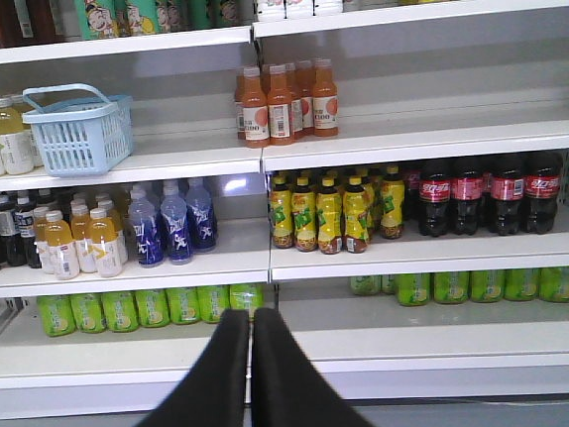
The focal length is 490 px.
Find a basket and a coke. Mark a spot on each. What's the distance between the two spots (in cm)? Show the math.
Basket: pixel (77, 135), depth ≈ 112.4 cm
Coke: pixel (474, 196), depth ≈ 131.0 cm
Offset across the image ≈ 99.7 cm
Depth offset = 131.0 - 112.4 = 18.6 cm
Distance = sqrt(offset across the image^2 + depth offset^2) = sqrt(99.7^2 + 18.6^2) = 101.4 cm
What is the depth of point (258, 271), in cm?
128.9
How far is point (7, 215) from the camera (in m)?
1.398
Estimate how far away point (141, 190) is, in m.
1.309
